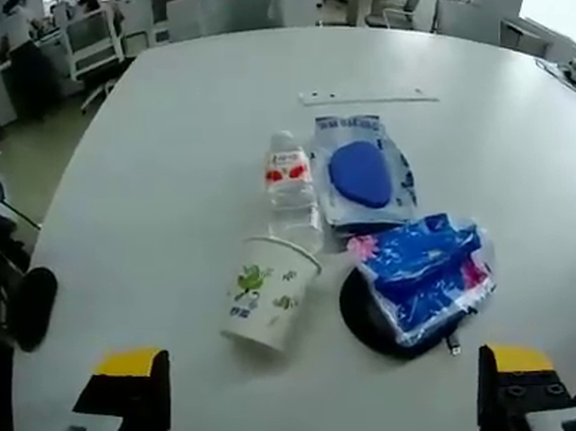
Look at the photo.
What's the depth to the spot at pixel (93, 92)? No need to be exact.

around 92 in

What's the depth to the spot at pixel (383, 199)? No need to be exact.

around 14 in

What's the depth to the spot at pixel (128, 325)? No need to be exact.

around 10 in

